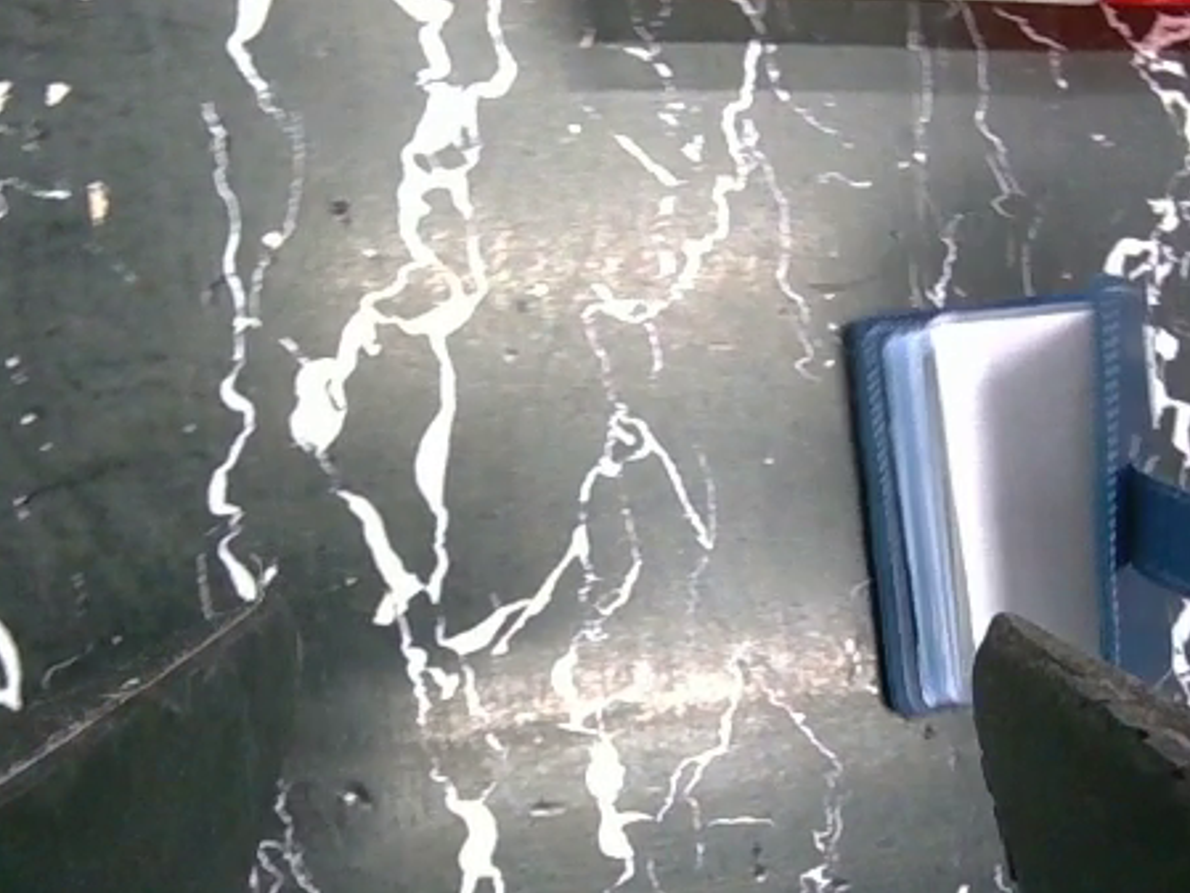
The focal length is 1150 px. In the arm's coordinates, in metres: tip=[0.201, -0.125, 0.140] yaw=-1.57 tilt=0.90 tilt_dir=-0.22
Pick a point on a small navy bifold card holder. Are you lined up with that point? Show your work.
Small navy bifold card holder: at (1027, 525)
Going straight down, the gripper lands at: (490, 567)
Gap right in the image ≈ 0.133 m
Gap up in the image ≈ 0.009 m
Image right, in the arm's axes = (cos(yaw), sin(yaw)) = (cos(-1.57), sin(-1.57)) = (0.001, -1.000)
Image up, in the arm's axes = (-sin(yaw), cos(yaw)) = (1.000, 0.001)
Move = gap right · image right + gap up · image up = 0.133 · (0.001, -1.000) + 0.009 · (1.000, 0.001) = (0.009, -0.133) m
Target = tip + move = (0.201, -0.125) + (0.009, -0.133) = (0.210, -0.258) m
Distance to move = √(0.009² + (-0.133)²) = 0.133 m
Lined up (within 0.02 m)? 0.133 ≥ 0.02, so no
